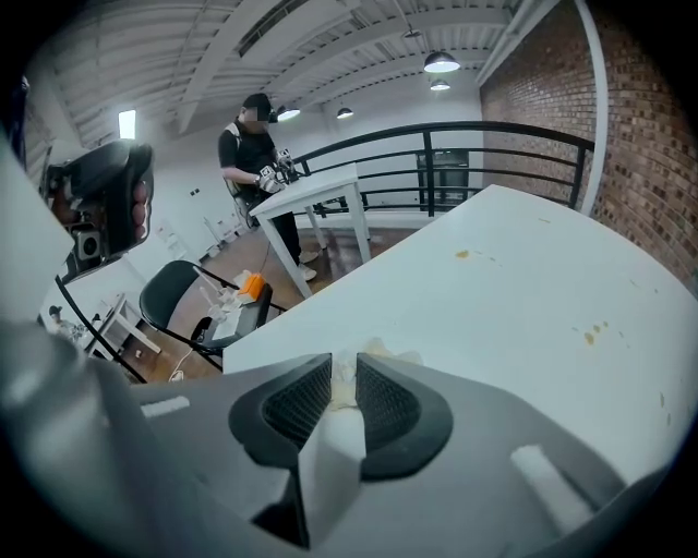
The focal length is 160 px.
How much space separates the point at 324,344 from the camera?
0.428 feet

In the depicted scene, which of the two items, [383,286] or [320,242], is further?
[320,242]

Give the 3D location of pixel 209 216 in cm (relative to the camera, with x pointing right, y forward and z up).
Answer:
(-320.8, 316.4, 131.0)

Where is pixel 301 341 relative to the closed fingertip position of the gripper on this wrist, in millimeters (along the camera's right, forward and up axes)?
(-32, 32, -11)

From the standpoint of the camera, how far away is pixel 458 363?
0.09m

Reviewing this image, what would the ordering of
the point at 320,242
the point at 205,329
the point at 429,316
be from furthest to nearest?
the point at 320,242, the point at 205,329, the point at 429,316

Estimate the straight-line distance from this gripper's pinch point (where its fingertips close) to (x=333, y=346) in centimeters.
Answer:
2.3

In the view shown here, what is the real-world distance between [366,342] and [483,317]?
0.10m

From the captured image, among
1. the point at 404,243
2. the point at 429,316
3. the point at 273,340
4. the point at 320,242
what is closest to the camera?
the point at 429,316

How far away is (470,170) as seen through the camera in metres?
1.06

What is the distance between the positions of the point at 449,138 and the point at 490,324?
253.89 inches

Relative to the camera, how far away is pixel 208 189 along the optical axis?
10.183ft

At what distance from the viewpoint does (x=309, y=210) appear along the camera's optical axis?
1.53 metres

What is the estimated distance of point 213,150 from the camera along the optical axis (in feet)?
9.81

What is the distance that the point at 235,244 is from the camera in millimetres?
3137

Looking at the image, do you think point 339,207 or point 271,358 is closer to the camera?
point 271,358

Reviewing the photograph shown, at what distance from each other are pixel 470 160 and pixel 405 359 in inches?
278.76

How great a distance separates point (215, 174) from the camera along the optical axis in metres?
3.17

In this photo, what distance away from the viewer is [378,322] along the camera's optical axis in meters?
0.13

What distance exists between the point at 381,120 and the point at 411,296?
6.38m

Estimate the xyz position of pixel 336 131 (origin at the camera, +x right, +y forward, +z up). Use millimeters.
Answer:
(-277, 4768, 4960)

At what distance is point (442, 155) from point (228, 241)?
22.324 ft

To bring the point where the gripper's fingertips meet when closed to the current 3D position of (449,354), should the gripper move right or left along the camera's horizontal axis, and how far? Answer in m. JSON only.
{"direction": "right", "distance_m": 0.081}

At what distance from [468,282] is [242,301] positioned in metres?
0.89

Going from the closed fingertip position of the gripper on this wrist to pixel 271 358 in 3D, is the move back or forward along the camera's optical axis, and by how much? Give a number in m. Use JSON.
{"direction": "forward", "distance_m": 0.026}

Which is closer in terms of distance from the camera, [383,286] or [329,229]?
[383,286]

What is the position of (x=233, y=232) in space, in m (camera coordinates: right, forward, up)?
(-2.704, 3.528, 0.943)
